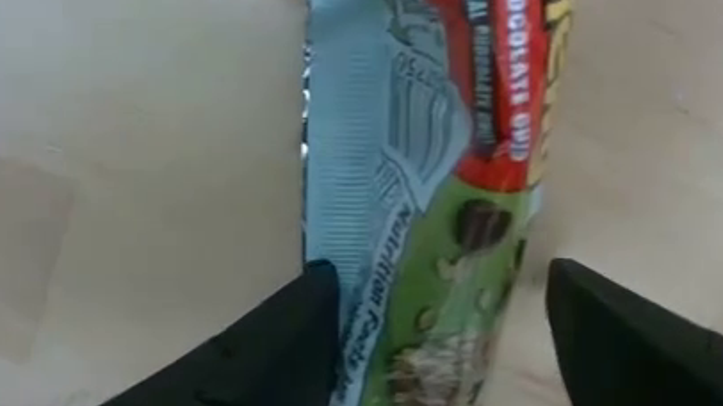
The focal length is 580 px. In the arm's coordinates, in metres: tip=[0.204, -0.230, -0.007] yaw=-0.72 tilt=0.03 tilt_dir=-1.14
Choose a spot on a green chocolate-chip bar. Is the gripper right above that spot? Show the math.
Green chocolate-chip bar: at (440, 143)
Going straight down, the gripper lands at: (456, 292)
Offset right in the image ≈ -0.005 m
Offset up in the image ≈ 0.035 m
Image right, in the arm's axes = (cos(yaw), sin(yaw)) = (cos(-0.72), sin(-0.72)) = (0.752, -0.659)
Image up, in the arm's axes = (-sin(yaw), cos(yaw)) = (0.659, 0.752)
Move = offset right · image right + offset up · image up = -0.005 · (0.752, -0.659) + 0.035 · (0.659, 0.752) = (0.019, 0.030) m
New position = tip + move = (0.204, -0.230) + (0.019, 0.030) = (0.223, -0.200) m
Length of the move = √(0.019² + 0.030²) = 0.036 m
Lined up (within 0.02 m)? 0.036 ≥ 0.02, so no
